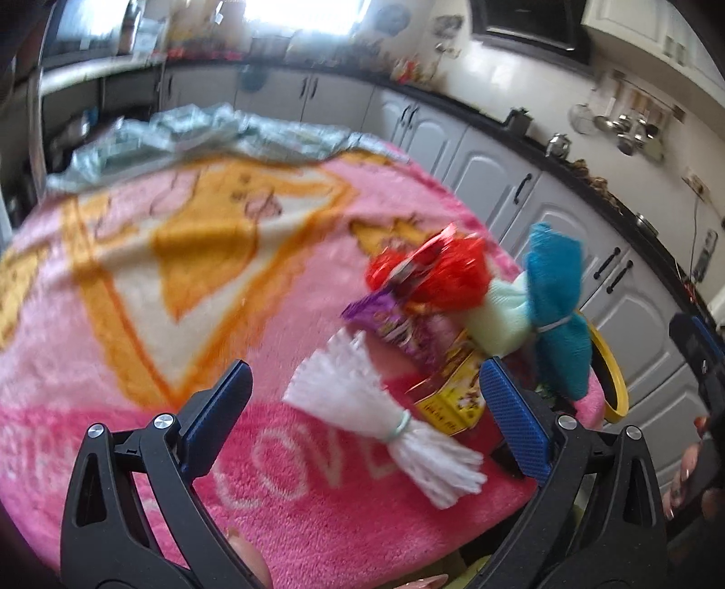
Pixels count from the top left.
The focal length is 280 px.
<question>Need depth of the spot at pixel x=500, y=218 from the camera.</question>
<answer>about 94.7 cm</answer>
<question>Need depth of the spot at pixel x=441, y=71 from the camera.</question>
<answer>about 159.5 cm</answer>
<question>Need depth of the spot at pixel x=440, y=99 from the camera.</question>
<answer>about 106.1 cm</answer>
